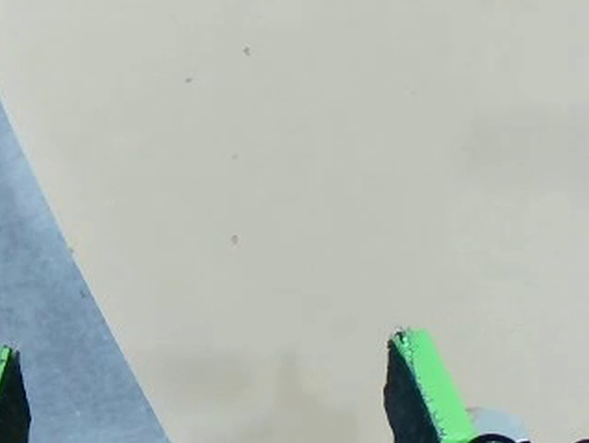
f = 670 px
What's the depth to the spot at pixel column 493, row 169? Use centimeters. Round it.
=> 32
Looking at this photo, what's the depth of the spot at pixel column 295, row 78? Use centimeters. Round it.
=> 34
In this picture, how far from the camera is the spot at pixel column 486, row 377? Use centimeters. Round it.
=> 31
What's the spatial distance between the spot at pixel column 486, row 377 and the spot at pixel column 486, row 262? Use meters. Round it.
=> 0.05
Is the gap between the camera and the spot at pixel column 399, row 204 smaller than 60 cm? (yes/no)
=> Yes
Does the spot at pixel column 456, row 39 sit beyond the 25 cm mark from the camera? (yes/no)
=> Yes
